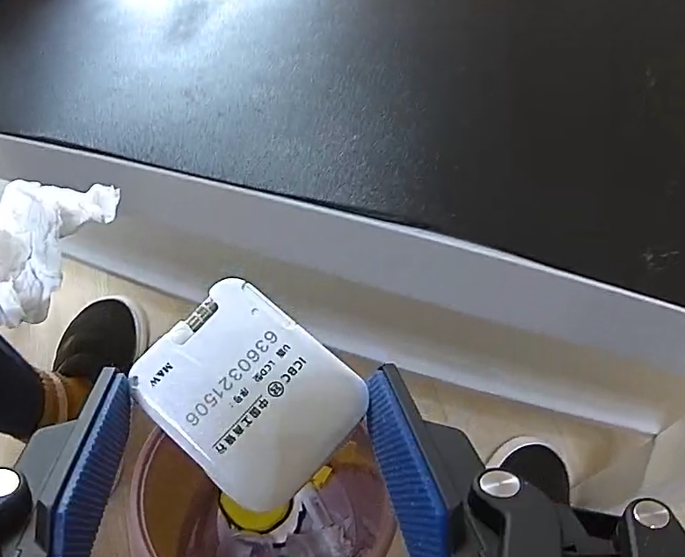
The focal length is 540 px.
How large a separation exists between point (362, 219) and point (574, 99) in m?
0.148

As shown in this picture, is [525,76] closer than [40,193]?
No

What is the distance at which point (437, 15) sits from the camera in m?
0.316

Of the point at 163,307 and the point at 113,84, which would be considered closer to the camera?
the point at 113,84

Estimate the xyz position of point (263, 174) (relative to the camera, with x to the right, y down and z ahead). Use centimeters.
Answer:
(-3.5, -4.7, 24.0)

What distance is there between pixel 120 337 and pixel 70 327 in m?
0.075

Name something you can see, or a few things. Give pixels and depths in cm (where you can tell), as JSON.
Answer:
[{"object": "clear pinkish bin", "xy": [175, 556]}, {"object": "flat white box", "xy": [258, 406], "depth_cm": 11.7}]

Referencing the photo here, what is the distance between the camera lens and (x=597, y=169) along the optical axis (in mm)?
240

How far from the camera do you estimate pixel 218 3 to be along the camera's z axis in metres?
0.335

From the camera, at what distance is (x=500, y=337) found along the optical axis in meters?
0.445

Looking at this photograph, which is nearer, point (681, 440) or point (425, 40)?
point (425, 40)

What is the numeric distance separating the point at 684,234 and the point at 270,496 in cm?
21.8

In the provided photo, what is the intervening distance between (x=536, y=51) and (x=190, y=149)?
21.3 centimetres

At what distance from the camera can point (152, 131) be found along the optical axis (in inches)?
10.24

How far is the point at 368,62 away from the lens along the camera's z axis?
0.944 feet

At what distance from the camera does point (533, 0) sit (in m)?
0.332

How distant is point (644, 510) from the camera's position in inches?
2.90

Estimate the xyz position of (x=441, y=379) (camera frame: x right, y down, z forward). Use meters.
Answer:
(0.085, 0.084, 0.446)
